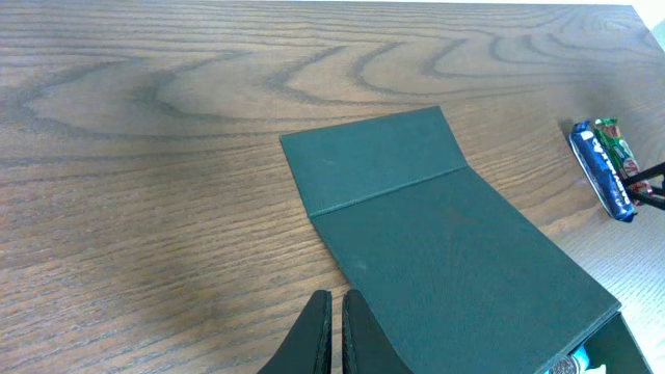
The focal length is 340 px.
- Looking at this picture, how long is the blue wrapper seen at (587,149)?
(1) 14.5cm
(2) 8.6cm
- 1
